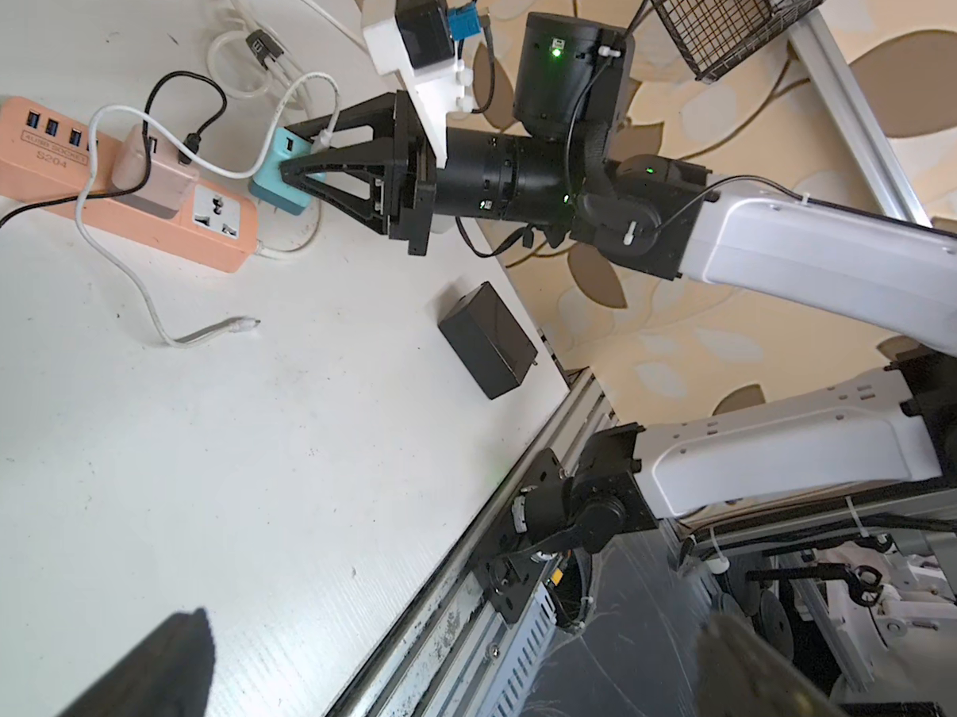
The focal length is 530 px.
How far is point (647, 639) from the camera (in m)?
0.633
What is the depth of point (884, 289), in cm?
31.6
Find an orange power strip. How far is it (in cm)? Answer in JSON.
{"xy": [35, 168], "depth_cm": 31.3}
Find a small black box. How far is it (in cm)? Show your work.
Position in the image: (484, 333)
Edge pixels: (460, 300), (519, 383)
Apparent span = √((519 - 460)² + (383 - 300)²) = 102 px
Actual span ≈ 10.4 cm
Distance = focal length · actual span / apparent span = 530 · 10.4 / 102 = 54.0 cm
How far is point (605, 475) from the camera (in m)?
0.455
